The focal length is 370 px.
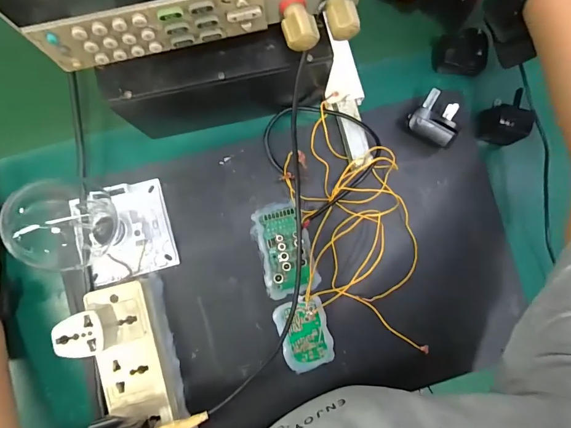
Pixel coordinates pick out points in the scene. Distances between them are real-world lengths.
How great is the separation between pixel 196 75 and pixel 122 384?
27.3 centimetres

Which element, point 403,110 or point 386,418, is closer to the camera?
point 386,418

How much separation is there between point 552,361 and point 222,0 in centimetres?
29.2

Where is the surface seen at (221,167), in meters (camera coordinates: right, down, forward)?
(-0.065, -0.048, 0.391)

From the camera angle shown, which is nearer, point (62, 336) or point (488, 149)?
point (62, 336)

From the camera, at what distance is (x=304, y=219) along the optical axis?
37.8 cm

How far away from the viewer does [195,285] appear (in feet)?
1.260

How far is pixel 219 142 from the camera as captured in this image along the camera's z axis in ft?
1.291

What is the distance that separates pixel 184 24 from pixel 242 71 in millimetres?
57

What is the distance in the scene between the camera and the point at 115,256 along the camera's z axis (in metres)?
0.375

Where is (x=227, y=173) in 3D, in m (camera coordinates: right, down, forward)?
(-0.058, -0.042, 0.391)

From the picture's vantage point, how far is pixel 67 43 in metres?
0.250

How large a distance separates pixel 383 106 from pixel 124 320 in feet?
1.087

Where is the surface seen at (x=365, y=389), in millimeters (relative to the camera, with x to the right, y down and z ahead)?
(65, 141, 296)

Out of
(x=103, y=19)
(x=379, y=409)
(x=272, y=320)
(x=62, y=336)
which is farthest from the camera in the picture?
(x=272, y=320)

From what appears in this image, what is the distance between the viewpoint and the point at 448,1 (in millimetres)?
403

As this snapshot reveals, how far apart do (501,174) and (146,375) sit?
1.351ft

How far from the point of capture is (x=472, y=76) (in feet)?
1.283

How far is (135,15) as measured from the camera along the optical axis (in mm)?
236

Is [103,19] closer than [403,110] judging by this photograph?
Yes

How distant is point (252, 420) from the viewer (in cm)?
37.7

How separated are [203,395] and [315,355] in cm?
11.3

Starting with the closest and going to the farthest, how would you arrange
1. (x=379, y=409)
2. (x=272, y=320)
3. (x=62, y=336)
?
1. (x=379, y=409)
2. (x=62, y=336)
3. (x=272, y=320)
